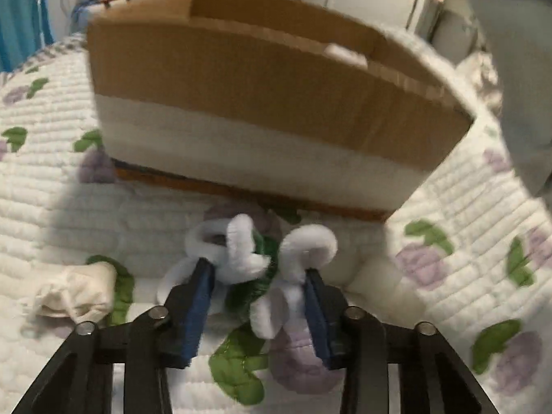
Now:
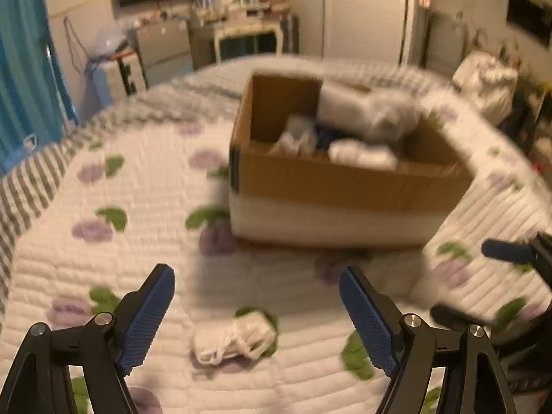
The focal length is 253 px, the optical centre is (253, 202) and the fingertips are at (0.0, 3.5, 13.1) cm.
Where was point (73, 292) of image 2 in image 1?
out of view
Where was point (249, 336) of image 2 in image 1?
[77, 294]
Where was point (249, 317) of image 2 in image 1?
[88, 269]
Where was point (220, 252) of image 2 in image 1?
[97, 180]
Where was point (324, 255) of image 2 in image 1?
[229, 203]
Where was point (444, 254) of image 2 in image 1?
[413, 236]
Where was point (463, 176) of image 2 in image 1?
[456, 108]
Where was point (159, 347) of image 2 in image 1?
[0, 283]
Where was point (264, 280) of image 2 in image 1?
[131, 223]
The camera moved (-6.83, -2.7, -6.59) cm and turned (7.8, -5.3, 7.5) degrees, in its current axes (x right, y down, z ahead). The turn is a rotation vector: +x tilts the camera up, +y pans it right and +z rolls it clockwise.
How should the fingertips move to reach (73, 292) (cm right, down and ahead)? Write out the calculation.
Match in image 1: out of view, so can't triangulate
Depth by eye ≈ 16.5 cm
Right of the camera ≈ -15.5 cm
Down from the camera ≈ 7.7 cm
Offset = (right, down, depth) - fingertips = (-15.5, 7.7, 16.5) - (0.0, 3.5, 13.1) = (-15.5, 4.2, 3.4) cm
Would closing now pinch that exact spot? no
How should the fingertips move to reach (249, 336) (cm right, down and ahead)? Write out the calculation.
Match in image 1: (77, 294)
Lens distortion: too large to triangulate
Depth by eye ≈ 16.2 cm
Right of the camera ≈ -0.3 cm
Down from the camera ≈ 9.6 cm
Offset = (right, down, depth) - fingertips = (-0.3, 9.6, 16.2) - (0.0, 3.5, 13.1) = (-0.3, 6.1, 3.1) cm
Would closing now pinch that exact spot? no
